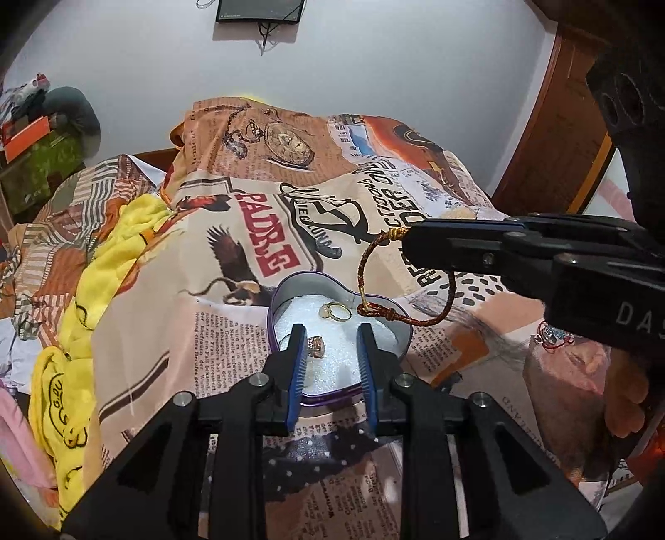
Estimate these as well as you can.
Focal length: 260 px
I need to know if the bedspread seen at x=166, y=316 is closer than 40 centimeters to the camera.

Yes

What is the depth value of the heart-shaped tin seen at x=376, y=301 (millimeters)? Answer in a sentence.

The z-distance from the camera to the heart-shaped tin seen at x=376, y=301 is 188 millimeters.

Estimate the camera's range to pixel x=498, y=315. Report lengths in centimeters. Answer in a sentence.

In this image, the depth of pixel x=498, y=315 is roughly 18.6 centimeters.

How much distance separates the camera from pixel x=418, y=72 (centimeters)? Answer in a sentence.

In camera coordinates, pixel x=418, y=72 has a depth of 113.3 centimeters.

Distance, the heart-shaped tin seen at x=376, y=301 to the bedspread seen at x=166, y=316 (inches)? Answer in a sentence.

The actual distance between the heart-shaped tin seen at x=376, y=301 and the bedspread seen at x=166, y=316 is close to 6.3 inches.

